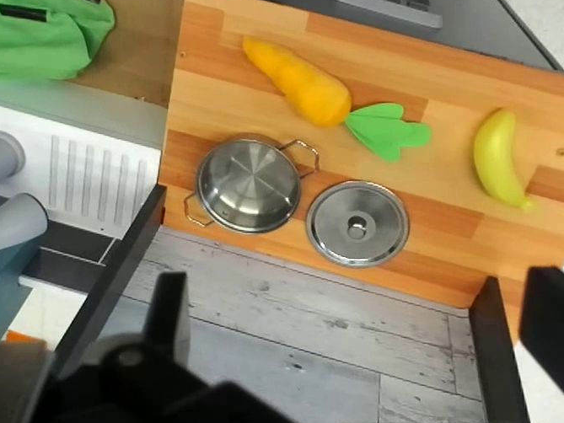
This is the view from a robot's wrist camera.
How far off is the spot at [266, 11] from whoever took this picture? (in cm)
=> ~52.1 cm
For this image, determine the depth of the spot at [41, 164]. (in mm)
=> ~631 mm
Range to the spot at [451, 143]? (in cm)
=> ~55.4 cm
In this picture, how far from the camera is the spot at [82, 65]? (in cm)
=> ~63.4 cm
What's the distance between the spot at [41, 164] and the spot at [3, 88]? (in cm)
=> ~9.2 cm
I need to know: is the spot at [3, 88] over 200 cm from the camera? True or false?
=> false
